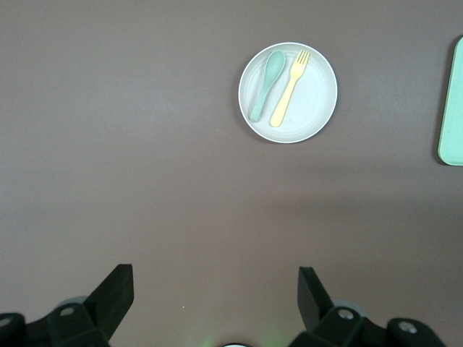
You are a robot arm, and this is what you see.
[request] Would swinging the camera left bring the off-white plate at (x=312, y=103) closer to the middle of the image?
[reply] no
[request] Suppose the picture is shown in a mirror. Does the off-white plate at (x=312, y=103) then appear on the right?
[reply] no
